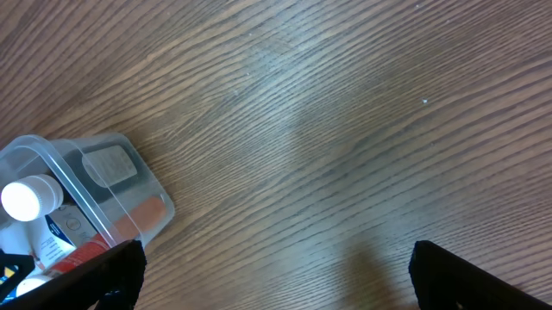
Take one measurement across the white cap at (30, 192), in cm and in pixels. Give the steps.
True span ≈ 3.0 cm
Endpoints: (24, 177), (40, 216)
Span in pixels = √((40 − 24)² + (216 − 177)²) = 42 px
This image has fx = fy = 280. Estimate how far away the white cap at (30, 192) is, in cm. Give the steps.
Depth = focal length × true span ÷ span in pixels = 280 × 3.0 ÷ 42 = 20.0 cm
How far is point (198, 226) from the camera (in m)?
0.312
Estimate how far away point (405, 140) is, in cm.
25.3
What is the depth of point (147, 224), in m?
0.257
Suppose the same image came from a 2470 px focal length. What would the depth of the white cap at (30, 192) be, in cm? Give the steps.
Depth = focal length × true span ÷ span in pixels = 2470 × 3.0 ÷ 42 = 176.4 cm
